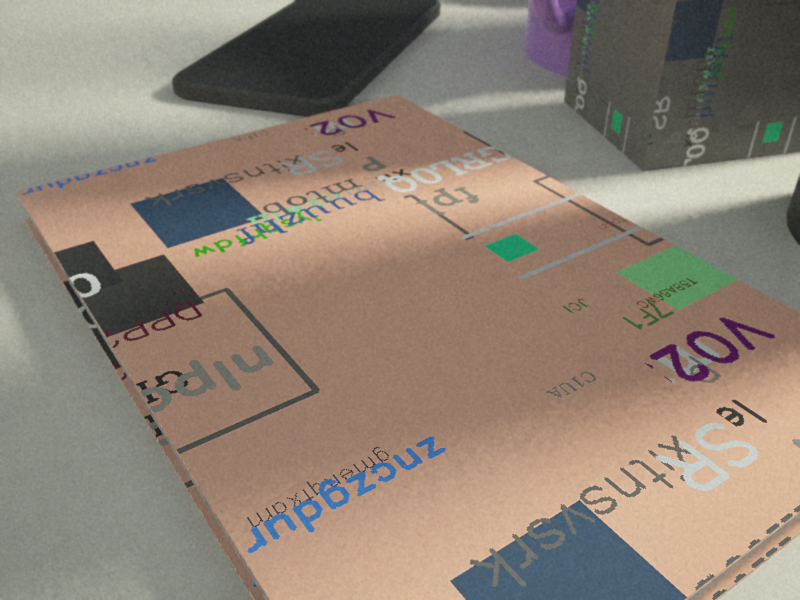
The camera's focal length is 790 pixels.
1. What's nearer the camera in this picture, the phone at (307,56) or the surface at (85,243)? Answer in a sentence.
Of the phone at (307,56) and the surface at (85,243), the shallower in depth is the surface at (85,243).
2. What's nearer the camera in this picture, the surface at (157,191) or the surface at (559,585)? Answer in a sentence.
Of the surface at (157,191) and the surface at (559,585), the shallower in depth is the surface at (559,585).
3. What's nearer the camera in this picture, the surface at (351,556) or the surface at (213,364)? Answer in a sentence.
Of the surface at (351,556) and the surface at (213,364), the shallower in depth is the surface at (351,556).
4. What's nearer the camera in this picture, the surface at (250,448) or the surface at (771,308)? Answer in a sentence.
Of the surface at (250,448) and the surface at (771,308), the shallower in depth is the surface at (250,448).
5. Based on this photo, what's the distance between the phone at (307,56) and the surface at (771,308)? Use cm. Answer in a sentence.
distance from the phone at (307,56) to the surface at (771,308) is roughly 23.5 cm
